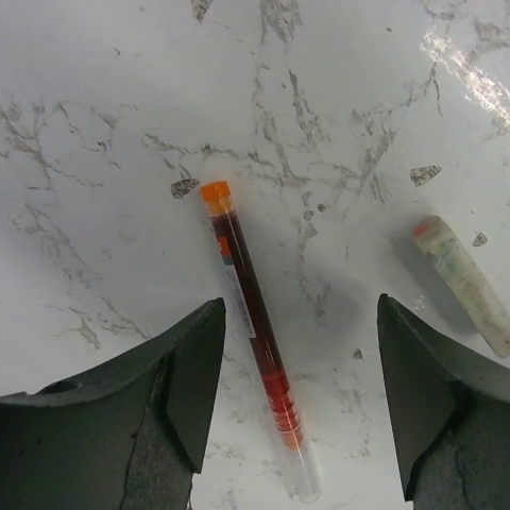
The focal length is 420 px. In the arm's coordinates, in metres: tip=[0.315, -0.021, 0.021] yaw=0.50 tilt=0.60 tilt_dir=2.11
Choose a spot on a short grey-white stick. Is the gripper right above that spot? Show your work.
Short grey-white stick: at (469, 285)
Spot straight below the gripper: (301, 296)
Error right in the image ≈ 0.057 m
Error up in the image ≈ 0.011 m
Image right, in the arm's axes = (cos(yaw), sin(yaw)) = (cos(0.50), sin(0.50)) = (0.878, 0.479)
Image up, in the arm's axes = (-sin(yaw), cos(yaw)) = (-0.479, 0.878)
Move = error right × image right + error up × image up = 0.057 × (0.878, 0.479) + 0.011 × (-0.479, 0.878) = (0.045, 0.037) m
Target = tip + move = (0.315, -0.021) + (0.045, 0.037) = (0.360, 0.016) m
Length of the move = √(0.045² + 0.037²) = 0.058 m
Lined up (within 0.02 m)? 0.058 ≥ 0.02, so no
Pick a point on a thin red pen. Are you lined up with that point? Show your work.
Thin red pen: at (254, 340)
Spot straight below the gripper: (301, 296)
Error right in the image ≈ -0.017 m
Error up in the image ≈ -0.015 m
Image right, in the arm's axes = (cos(yaw), sin(yaw)) = (cos(0.50), sin(0.50)) = (0.878, 0.479)
Image up, in the arm's axes = (-sin(yaw), cos(yaw)) = (-0.479, 0.878)
Move = error right × image right + error up × image up = -0.017 × (0.878, 0.479) + (-0.015) × (-0.479, 0.878) = (-0.008, -0.021) m
Target = tip + move = (0.315, -0.021) + (-0.008, -0.021) = (0.307, -0.042) m
Length of the move = √((-0.008)² + (-0.021)²) = 0.022 m
Lined up (within 0.02 m)? 0.022 ≥ 0.02, so no
